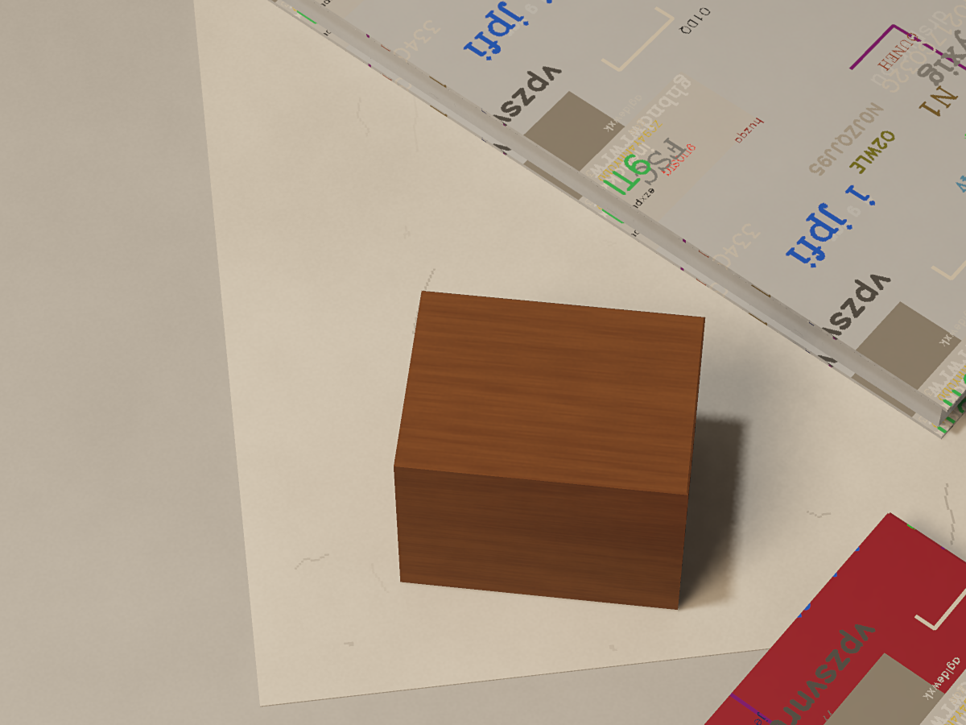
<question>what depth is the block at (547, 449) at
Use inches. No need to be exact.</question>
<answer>~24 inches.</answer>
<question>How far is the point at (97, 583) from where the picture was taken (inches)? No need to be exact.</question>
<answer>~25 inches.</answer>
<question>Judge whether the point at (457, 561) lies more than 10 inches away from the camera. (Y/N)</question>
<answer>Y.</answer>
